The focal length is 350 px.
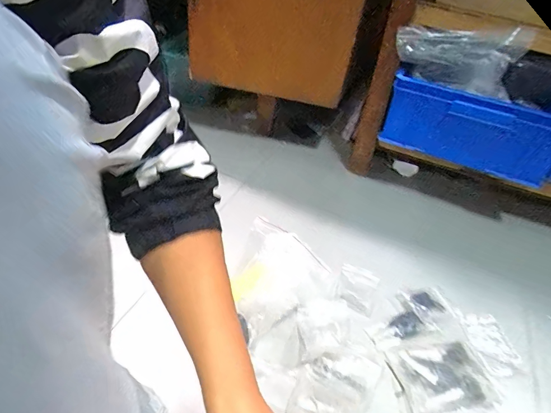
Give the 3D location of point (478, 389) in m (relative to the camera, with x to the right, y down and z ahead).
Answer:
(0.281, 0.254, 0.482)

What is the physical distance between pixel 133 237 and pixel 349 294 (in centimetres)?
41.9

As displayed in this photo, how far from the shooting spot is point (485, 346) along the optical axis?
54.5cm

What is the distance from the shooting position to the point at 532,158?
68.4cm

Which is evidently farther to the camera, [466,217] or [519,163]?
[466,217]

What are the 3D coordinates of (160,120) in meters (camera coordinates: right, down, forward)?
(-0.075, -0.056, 0.228)

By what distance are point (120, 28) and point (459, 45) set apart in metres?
0.67

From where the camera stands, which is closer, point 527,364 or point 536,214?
point 527,364

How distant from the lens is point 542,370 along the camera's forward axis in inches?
21.11

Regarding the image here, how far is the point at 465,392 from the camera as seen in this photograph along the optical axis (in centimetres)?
47.7

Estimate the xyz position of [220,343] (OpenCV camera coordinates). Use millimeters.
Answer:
(-38, 93, 239)

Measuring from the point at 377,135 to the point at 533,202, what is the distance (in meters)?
0.39

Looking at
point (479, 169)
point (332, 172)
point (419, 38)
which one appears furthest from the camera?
point (332, 172)

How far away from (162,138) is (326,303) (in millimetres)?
416

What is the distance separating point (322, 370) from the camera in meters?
0.49

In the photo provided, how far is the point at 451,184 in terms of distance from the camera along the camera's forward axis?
2.822 feet

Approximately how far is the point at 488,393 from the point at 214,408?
443mm

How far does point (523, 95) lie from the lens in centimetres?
69.5

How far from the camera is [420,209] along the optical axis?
33.07 inches

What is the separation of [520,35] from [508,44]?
0.03 m

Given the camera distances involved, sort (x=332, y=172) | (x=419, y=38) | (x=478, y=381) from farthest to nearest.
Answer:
(x=332, y=172), (x=419, y=38), (x=478, y=381)

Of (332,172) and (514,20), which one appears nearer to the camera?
(514,20)

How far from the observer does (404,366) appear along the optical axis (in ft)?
1.66
